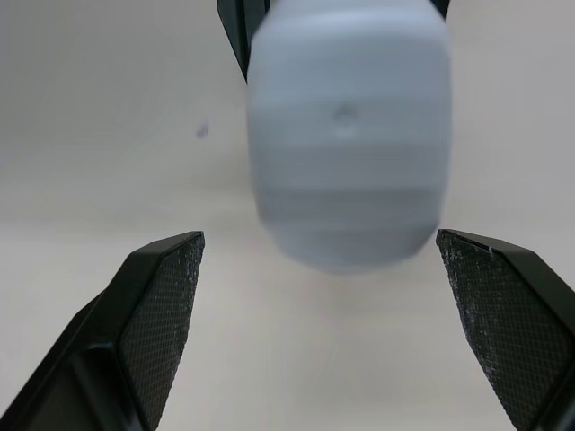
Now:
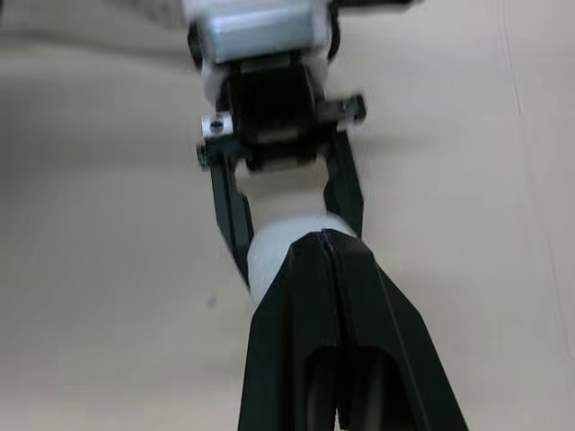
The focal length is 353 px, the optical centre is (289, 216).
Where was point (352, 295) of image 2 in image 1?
on the gripper
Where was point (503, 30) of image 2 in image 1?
out of view
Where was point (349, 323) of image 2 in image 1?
on the gripper
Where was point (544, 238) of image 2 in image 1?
out of view
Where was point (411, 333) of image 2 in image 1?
on the gripper
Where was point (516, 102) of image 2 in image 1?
out of view
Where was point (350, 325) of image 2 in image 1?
on the gripper
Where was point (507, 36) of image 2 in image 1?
out of view
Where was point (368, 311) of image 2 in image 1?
on the gripper
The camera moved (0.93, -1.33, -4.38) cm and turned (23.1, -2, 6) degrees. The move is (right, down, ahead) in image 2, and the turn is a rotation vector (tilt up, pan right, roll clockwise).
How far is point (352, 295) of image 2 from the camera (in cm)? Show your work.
Match in image 1: it moves with the camera, so can't triangulate
Depth ≈ 6.3 cm
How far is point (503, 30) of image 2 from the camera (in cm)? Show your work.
Match in image 1: out of view, so can't triangulate
Depth ≈ 28.9 cm
